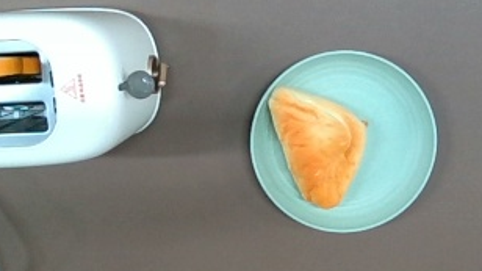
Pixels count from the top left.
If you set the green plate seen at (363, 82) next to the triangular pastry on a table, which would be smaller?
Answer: triangular pastry
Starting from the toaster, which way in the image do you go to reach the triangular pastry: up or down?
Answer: down
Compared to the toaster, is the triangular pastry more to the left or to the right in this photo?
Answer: right
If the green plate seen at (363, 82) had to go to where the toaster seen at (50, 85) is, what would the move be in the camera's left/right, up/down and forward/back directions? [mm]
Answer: 275 to the left; 13 down; 146 back
